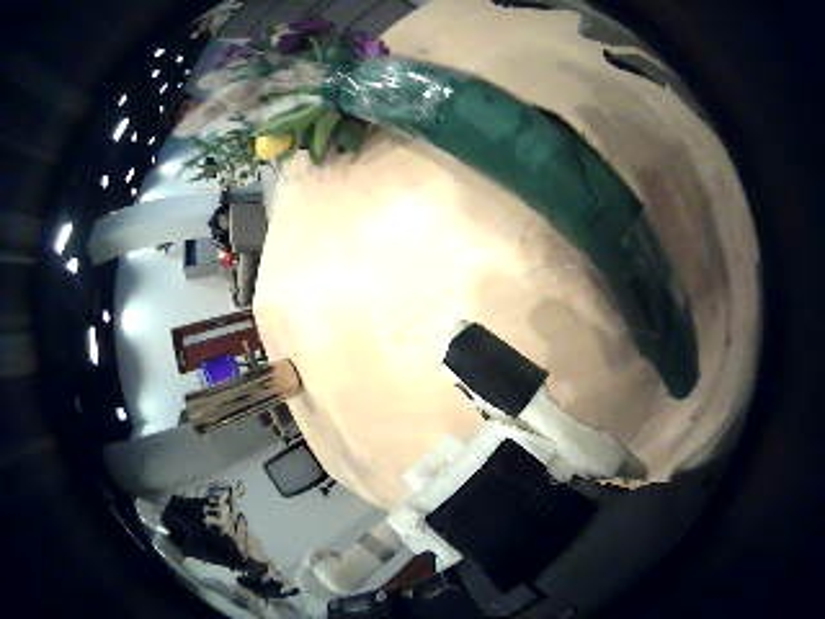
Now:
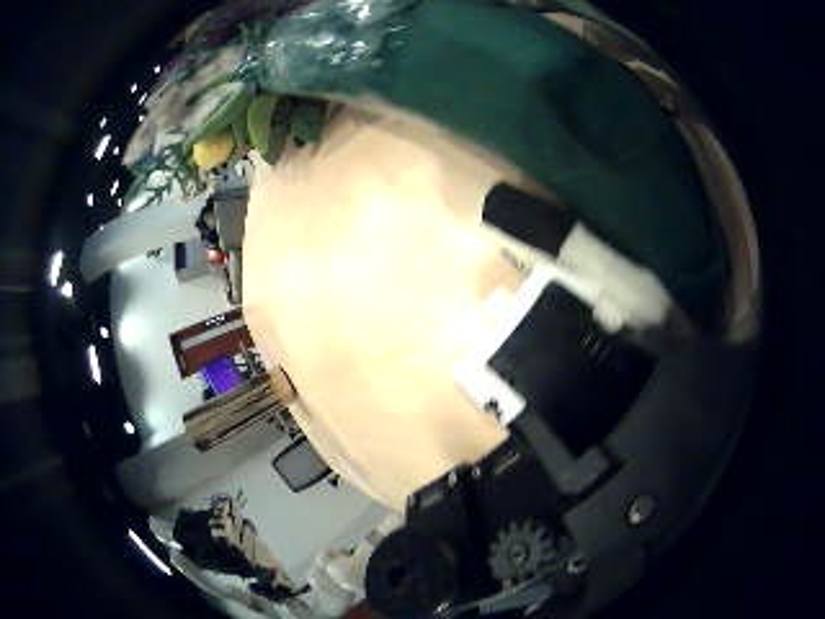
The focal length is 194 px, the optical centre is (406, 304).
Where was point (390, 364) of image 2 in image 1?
[405, 338]
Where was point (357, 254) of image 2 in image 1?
[385, 242]
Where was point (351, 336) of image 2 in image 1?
[372, 315]
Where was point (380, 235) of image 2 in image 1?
[407, 227]
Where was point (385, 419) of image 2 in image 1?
[394, 397]
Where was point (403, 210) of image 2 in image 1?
[427, 208]
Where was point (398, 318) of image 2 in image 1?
[416, 293]
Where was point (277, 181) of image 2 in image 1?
[314, 180]
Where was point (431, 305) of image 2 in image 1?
[445, 279]
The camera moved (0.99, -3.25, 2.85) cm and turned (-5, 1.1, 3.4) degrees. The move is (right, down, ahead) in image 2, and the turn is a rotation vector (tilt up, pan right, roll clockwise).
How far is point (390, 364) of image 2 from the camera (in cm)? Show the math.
Match in image 1: (405, 338)
Lens distortion: small
Corrected for the turn = (405, 338) rotated by (5, -1.1, -3.4) degrees = (403, 321)
Disparity in y = 321 - 364 = -43 px
Pixels from centre = 321 - 304 = 17 px
Depth = (focal length * move down - pixels from centre * move ahead) / disparity = (194 * (-3.25) - 17 * 2.85) / (-43) = (-630.5 - 48.45) / (-43) = -678.95 / (-43) = 15.8 cm
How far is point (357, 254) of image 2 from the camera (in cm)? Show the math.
Match in image 1: (385, 242)
Lens distortion: small
Corrected for the turn = (385, 242) rotated by (5, -1.1, -3.4) degrees = (376, 224)
Disparity in y = 224 - 254 = -30 px
Pixels from centre = 224 - 304 = -80 px
Depth = (focal length * move down - pixels from centre * move ahead) / disparity = (194 * (-3.25) - (-80) * 2.85) / (-30) = (-630.5 - (-228)) / (-30) = -402.5 / (-30) = 13.4 cm
